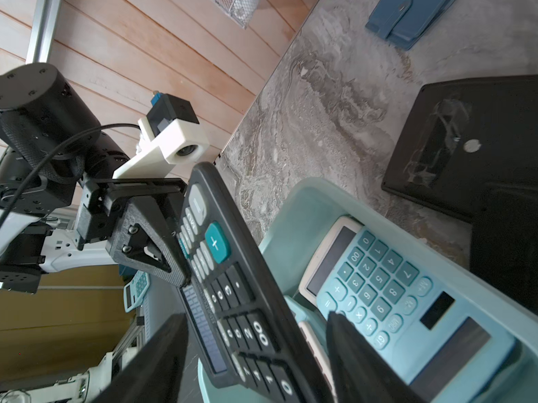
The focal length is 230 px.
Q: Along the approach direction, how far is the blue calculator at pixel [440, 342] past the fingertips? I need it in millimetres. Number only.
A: 61
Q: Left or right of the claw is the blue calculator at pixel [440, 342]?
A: right
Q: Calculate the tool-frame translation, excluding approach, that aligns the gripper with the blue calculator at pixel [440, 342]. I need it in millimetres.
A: right: 153 / down: 103
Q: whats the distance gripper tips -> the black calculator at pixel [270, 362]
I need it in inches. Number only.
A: 0.8
